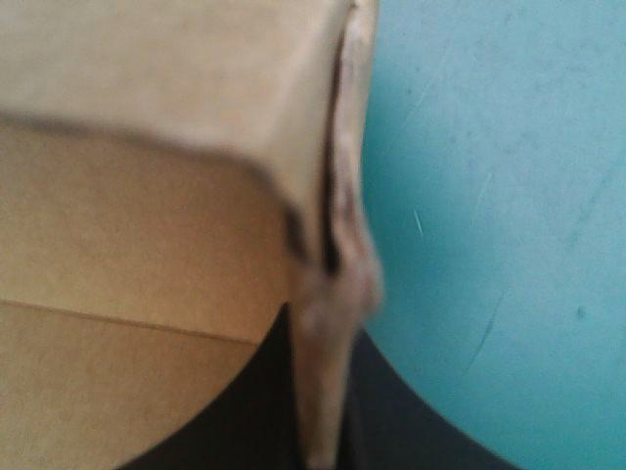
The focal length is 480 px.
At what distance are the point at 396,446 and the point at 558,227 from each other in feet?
0.53

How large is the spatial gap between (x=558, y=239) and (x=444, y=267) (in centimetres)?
4.6

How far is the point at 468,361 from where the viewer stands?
0.21 metres

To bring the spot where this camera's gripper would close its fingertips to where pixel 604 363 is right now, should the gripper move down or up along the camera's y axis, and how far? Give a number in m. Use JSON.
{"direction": "down", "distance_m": 0.029}

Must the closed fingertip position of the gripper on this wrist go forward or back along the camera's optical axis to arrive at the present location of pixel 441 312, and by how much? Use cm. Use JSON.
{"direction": "forward", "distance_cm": 8.6}

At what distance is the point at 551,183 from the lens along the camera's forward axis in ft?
0.64

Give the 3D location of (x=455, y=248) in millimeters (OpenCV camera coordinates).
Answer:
(61, 15, 205)

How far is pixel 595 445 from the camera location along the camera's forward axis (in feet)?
0.67

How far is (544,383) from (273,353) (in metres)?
0.16

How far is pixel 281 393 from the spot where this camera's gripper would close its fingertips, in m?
0.04

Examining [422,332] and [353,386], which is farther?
[422,332]

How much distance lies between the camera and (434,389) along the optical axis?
213mm

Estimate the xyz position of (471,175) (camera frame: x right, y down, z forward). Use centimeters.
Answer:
(6.6, -1.5, 20.0)

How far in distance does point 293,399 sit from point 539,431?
174 millimetres

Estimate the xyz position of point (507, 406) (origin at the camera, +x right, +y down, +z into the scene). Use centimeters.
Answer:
(8.3, 8.3, 20.8)

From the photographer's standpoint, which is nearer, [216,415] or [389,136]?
[216,415]

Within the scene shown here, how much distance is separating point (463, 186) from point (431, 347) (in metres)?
0.07

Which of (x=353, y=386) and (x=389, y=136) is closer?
(x=353, y=386)

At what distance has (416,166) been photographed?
204 mm

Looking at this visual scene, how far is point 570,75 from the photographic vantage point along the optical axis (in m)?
0.19

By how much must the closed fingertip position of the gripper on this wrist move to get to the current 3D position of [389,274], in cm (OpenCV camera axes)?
(3.3, -0.5, 8.9)

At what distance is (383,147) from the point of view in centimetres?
20.5

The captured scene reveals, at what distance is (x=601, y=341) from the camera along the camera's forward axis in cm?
19.8

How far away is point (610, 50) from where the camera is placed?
185mm

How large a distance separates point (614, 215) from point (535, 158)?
0.04 metres
